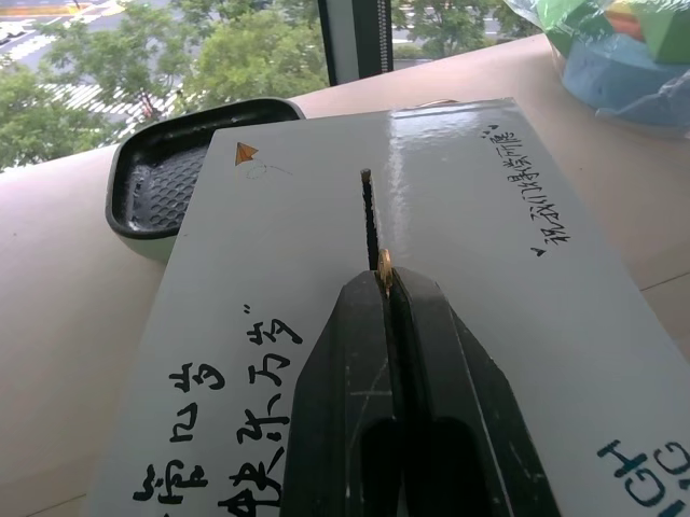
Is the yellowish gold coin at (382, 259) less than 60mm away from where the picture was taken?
no
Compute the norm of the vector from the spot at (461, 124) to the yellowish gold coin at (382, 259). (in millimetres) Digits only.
80
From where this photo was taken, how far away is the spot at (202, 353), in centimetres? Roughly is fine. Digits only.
10
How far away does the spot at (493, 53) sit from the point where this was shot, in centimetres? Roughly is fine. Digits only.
54
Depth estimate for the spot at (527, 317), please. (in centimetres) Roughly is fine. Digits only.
11
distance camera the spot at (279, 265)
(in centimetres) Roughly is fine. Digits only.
12
